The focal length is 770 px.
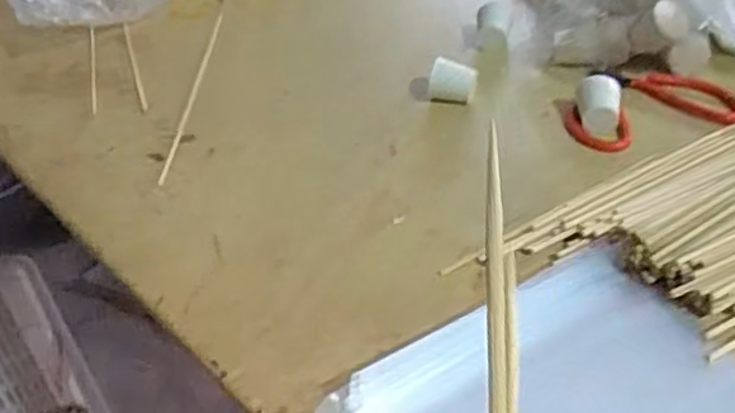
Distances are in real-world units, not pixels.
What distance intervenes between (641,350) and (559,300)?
45mm

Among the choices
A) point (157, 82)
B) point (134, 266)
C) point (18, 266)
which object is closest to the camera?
point (134, 266)

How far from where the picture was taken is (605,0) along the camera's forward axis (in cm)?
55.7

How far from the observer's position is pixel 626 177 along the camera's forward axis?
453 mm

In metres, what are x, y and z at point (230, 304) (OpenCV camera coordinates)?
(-0.072, 0.052, 0.404)

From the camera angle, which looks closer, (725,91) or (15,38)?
(725,91)

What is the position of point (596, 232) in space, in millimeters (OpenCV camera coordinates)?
(124, 14, 415)

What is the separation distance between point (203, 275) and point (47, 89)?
0.915 feet

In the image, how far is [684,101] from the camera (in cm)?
51.3

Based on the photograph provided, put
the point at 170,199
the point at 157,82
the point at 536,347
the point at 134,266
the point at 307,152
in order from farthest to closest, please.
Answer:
the point at 157,82, the point at 307,152, the point at 170,199, the point at 134,266, the point at 536,347

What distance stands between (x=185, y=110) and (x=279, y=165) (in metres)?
0.096

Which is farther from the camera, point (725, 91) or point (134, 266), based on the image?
point (725, 91)

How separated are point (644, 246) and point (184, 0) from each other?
1.512ft

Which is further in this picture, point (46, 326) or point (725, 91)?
point (46, 326)

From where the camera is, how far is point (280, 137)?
1.802 ft

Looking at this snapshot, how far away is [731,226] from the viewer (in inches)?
15.54

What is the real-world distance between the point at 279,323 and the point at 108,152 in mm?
208

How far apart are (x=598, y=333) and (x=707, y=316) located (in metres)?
0.053

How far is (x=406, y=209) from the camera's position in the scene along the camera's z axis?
455mm

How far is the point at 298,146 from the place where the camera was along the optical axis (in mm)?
538

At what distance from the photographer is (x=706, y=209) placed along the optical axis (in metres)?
0.405

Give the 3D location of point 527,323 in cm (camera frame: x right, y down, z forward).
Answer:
(7.8, 5.7, 37.5)

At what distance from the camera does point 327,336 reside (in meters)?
0.389
